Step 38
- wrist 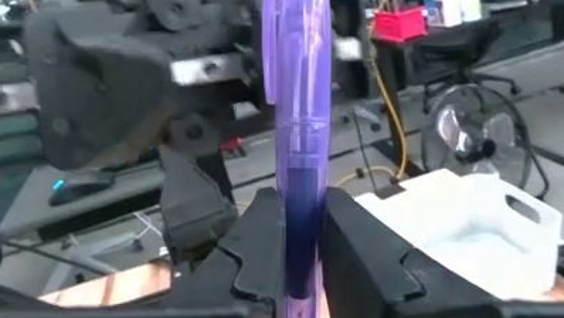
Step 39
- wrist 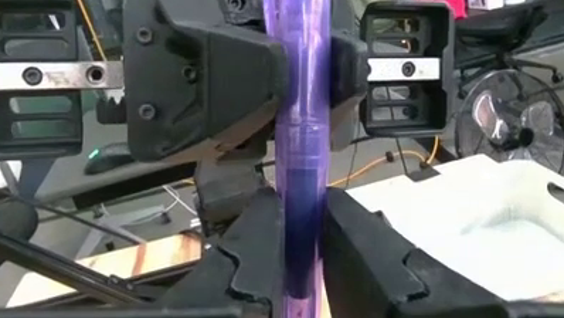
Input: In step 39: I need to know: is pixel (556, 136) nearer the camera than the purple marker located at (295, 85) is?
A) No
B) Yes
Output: A
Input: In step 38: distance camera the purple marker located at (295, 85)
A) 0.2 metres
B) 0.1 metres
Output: B
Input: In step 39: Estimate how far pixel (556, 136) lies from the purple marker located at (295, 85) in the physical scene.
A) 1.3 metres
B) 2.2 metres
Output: B
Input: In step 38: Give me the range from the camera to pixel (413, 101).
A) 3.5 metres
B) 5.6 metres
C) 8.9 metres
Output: A
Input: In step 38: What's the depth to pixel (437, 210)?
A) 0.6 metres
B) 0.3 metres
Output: A
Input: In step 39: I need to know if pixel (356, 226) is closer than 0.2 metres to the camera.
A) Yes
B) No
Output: A
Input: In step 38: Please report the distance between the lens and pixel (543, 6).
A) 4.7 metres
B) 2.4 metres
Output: B
